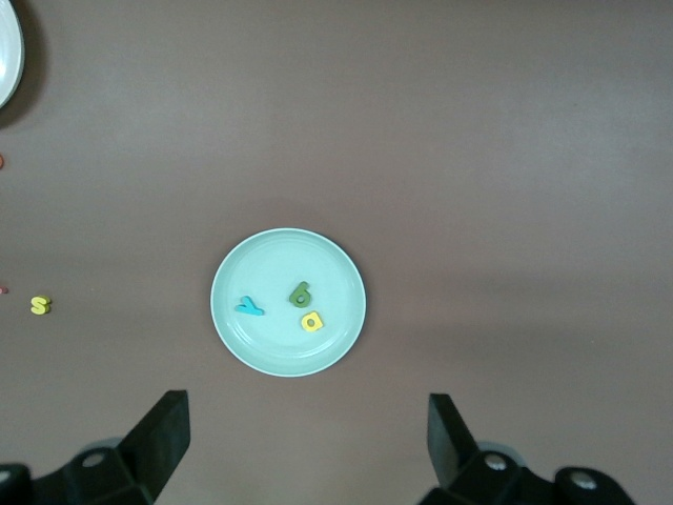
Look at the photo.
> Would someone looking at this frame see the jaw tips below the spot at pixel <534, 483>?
No
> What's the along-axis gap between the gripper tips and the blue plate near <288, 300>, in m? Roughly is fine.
~0.38 m
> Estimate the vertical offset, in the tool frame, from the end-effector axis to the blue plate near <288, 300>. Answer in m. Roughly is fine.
0.05 m down
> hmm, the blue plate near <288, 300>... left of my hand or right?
Left
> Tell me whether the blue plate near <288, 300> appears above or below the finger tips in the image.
Above
